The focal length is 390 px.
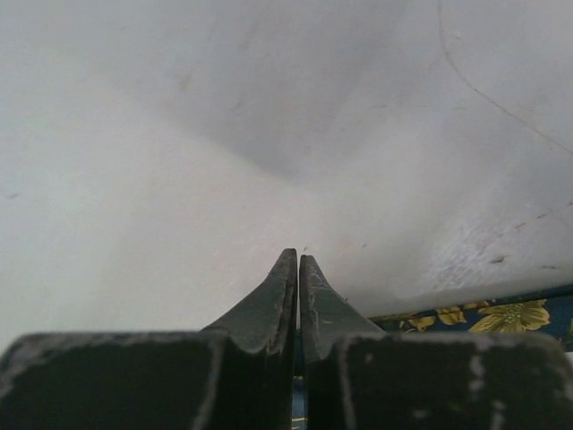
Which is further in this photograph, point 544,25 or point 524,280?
point 524,280

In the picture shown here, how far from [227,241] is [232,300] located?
0.116 feet

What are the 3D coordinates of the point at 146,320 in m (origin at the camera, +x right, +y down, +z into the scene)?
(-0.074, 0.056, 0.206)

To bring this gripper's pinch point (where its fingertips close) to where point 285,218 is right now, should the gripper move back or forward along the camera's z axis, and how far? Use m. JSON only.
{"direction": "forward", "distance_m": 0.034}

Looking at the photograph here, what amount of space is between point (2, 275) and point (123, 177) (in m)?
0.082

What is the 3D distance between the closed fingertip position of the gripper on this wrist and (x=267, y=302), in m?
0.056

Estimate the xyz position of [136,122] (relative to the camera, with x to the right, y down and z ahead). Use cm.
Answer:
(-6.2, -3.8, 16.2)

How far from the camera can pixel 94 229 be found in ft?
0.597

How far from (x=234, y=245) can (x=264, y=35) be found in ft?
0.310

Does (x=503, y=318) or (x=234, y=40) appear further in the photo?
(x=503, y=318)

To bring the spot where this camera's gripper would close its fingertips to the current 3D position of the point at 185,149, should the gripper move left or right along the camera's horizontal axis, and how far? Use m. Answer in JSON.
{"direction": "left", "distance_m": 0.047}

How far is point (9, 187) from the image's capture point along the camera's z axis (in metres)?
0.172

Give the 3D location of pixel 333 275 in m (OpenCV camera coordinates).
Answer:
(0.025, 0.031, 0.199)

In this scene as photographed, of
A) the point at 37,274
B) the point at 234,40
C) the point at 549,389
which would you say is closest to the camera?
the point at 549,389

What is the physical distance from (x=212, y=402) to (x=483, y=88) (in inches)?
6.72

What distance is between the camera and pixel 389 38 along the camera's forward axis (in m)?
0.152

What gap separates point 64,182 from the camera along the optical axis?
0.563 feet

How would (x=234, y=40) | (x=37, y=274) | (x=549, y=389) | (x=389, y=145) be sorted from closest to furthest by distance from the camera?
(x=549, y=389) < (x=234, y=40) < (x=389, y=145) < (x=37, y=274)

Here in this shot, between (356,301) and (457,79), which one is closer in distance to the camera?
(457,79)

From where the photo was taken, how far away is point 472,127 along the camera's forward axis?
16.9 cm

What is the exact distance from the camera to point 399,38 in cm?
15.2

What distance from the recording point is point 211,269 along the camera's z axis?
0.194 meters

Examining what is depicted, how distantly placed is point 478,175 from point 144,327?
187mm

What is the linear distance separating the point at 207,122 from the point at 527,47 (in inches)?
5.41

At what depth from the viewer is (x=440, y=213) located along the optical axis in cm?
18.6

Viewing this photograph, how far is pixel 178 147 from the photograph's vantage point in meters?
0.167

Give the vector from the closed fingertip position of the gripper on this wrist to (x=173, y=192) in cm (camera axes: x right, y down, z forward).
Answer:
(-5.4, -2.8, 2.6)
